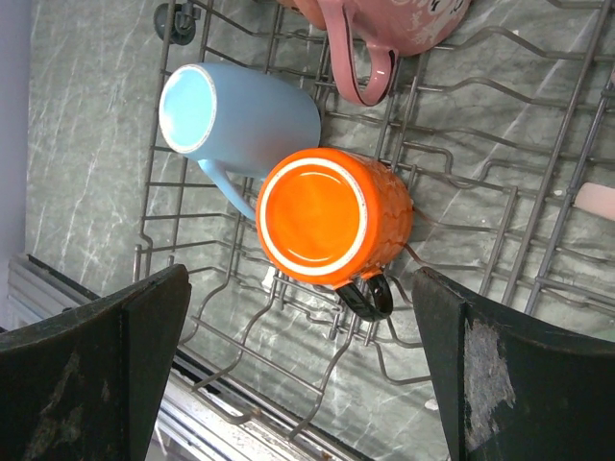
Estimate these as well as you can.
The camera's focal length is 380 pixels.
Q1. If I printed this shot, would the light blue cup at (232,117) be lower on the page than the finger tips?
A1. No.

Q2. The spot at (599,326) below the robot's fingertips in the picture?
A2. Yes.

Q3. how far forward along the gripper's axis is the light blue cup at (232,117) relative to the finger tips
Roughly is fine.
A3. 13 centimetres.

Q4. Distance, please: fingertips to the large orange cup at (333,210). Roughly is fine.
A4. 8 centimetres.

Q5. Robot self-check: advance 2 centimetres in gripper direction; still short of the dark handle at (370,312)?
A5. Yes.

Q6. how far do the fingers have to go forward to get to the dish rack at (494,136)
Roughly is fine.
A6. 11 centimetres.

